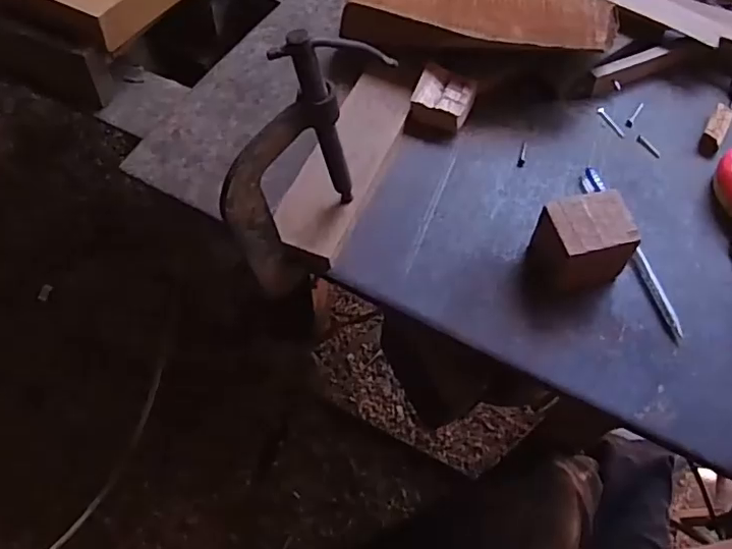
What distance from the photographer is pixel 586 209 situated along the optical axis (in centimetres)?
35.7

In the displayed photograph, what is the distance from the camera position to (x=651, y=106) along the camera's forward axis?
1.523ft

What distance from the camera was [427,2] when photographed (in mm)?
428

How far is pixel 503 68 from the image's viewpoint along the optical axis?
1.447 feet

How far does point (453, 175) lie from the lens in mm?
421

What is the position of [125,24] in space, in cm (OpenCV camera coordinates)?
(-18.3, -19.0, 42.6)

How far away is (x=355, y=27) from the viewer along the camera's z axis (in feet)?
1.444

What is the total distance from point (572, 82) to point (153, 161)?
32.1 cm

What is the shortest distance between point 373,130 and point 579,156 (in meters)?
0.153

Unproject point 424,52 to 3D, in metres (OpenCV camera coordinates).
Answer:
(0.043, -0.159, 0.431)

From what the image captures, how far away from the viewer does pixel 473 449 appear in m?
1.103

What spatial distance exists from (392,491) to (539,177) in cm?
70.2

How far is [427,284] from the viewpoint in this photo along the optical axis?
386mm

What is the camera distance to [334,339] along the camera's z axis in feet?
3.663

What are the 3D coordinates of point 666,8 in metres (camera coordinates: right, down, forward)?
(0.267, -0.233, 0.472)
